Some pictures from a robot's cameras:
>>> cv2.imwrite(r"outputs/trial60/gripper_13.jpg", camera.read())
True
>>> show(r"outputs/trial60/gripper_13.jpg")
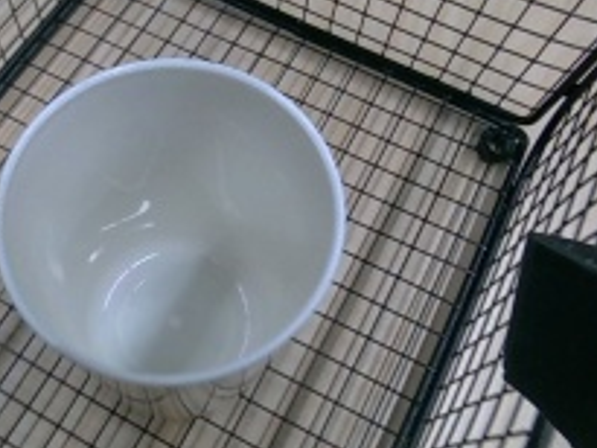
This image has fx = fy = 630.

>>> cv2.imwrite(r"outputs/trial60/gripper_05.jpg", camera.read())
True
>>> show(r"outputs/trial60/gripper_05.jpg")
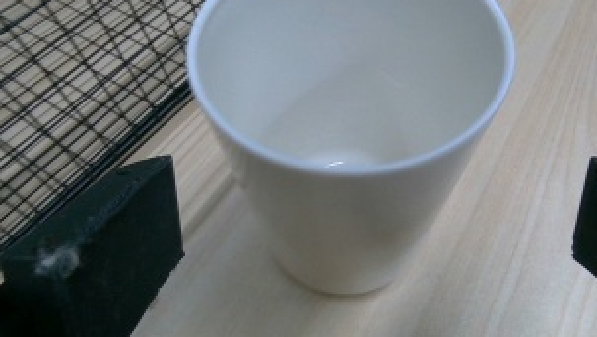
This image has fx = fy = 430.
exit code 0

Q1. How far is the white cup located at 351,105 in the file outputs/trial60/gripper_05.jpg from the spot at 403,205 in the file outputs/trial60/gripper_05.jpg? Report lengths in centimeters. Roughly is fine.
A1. 7 cm.

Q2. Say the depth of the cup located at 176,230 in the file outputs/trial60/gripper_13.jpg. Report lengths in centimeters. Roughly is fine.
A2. 23 cm.

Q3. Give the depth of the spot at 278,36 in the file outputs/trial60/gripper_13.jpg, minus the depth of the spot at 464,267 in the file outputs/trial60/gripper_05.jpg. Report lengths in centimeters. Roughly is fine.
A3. 12 cm.

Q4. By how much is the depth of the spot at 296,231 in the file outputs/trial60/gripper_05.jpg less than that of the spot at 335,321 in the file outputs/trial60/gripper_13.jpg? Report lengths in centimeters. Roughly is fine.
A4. 13 cm.

